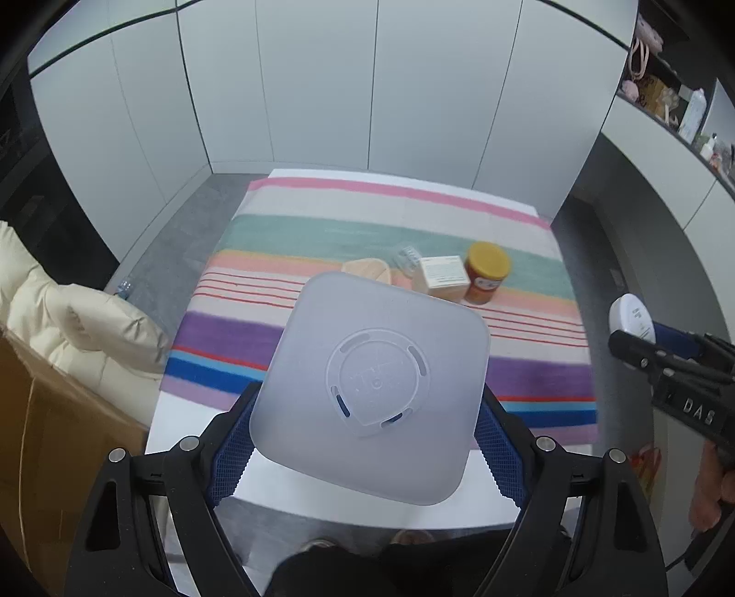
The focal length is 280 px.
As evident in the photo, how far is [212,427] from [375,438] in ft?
0.186

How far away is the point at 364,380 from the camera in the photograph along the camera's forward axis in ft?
0.323

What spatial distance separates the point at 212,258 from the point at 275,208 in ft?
0.441

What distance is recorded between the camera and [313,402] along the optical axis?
0.313ft

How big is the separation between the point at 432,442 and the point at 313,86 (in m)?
1.227

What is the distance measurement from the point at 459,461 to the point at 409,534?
0.658m

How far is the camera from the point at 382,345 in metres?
0.103

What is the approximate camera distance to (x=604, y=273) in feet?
3.450

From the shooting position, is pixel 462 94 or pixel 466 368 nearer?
pixel 466 368

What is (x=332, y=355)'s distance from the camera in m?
0.102

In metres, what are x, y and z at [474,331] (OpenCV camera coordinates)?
(0.043, 0.009, 0.106)

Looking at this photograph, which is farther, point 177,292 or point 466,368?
point 177,292

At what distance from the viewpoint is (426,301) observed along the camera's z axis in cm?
11.0

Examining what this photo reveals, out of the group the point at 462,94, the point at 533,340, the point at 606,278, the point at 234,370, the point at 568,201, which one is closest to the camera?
the point at 234,370

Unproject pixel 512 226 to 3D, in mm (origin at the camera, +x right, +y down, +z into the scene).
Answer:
(267, -151, 446)

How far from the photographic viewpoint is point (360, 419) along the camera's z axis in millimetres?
94

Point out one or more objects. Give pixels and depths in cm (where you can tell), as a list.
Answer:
- round white case [630, 317]
- peach puff [368, 269]: 35.1 cm
- yellow lid [487, 273]: 30.3 cm
- small beige box [443, 273]: 31.0 cm
- striped cloth [276, 230]: 40.7 cm

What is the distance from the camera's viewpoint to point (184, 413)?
0.258 metres
